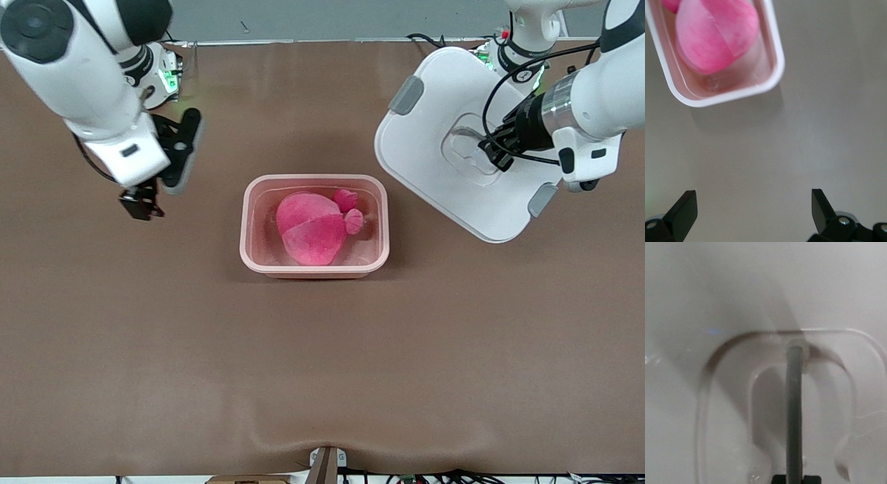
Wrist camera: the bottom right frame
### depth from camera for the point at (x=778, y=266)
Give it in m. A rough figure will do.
It's roughly 0.16 meters from the lens.

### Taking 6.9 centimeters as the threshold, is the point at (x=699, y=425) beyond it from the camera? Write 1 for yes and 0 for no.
1

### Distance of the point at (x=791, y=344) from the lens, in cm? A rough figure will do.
Approximately 17 centimeters.

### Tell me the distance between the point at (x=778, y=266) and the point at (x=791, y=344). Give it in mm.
I'd say 34 millimeters.

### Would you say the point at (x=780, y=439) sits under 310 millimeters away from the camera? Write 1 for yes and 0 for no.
1

